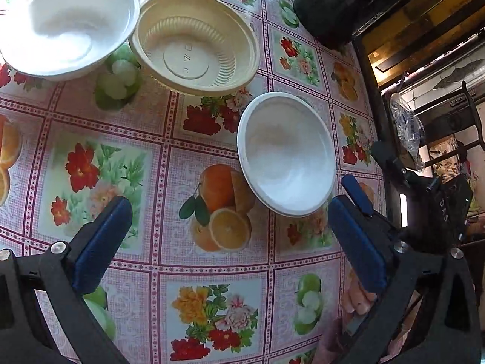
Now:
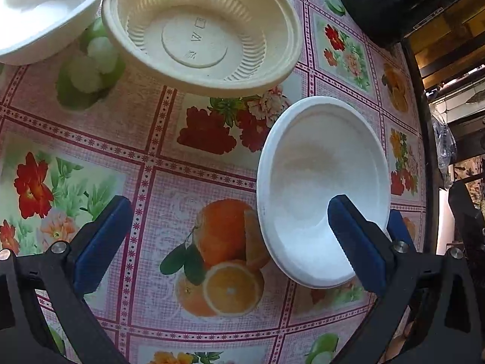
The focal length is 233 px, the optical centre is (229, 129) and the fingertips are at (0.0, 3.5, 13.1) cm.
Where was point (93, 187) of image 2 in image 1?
[130, 161]
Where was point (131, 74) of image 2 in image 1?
[147, 84]
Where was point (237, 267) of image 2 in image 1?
[230, 212]
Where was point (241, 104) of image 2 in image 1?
[221, 102]
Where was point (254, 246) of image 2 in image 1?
[240, 196]
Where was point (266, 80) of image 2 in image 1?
[237, 85]
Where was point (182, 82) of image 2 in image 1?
[182, 87]
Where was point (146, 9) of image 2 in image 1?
[150, 38]
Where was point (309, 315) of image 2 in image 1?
[290, 254]
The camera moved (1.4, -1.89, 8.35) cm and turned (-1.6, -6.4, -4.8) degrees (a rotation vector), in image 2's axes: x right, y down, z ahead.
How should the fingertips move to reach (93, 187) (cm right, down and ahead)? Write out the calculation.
Match in image 1: (130, 161)
Lens distortion: too large to triangulate
Depth ≈ 12.3 cm
Right of the camera ≈ -8.4 cm
Down from the camera ≈ 3.5 cm
Offset = (right, down, depth) - fingertips = (-8.4, 3.5, 12.3) - (0.0, 3.5, 13.1) = (-8.4, 0.0, -0.8) cm
Between the fingers? no
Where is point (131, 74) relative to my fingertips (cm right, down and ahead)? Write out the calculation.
Match in image 1: (147, 84)
Lens distortion: small
With the camera's turn undone = (147, 84) rotated by (1.6, 6.4, 4.8) degrees = (179, 73)
Shift in x = 179 - 131 = 48 px
Pixels from centre = 179 - 229 = -50 px
Depth = (focal length · move right - pixels from centre · move ahead) / shift = (233 · 1.4 - (-50) · 8.35) / 48 = (326.2 - (-417.5)) / 48 = 743.7 / 48 = 15.5 cm
Right of the camera ≈ -7.1 cm
Down from the camera ≈ -4.0 cm
Offset = (right, down, depth) - fingertips = (-7.1, -4.0, 15.5) - (0.0, 3.5, 13.1) = (-7.1, -7.5, 2.4) cm
Between the fingers? no
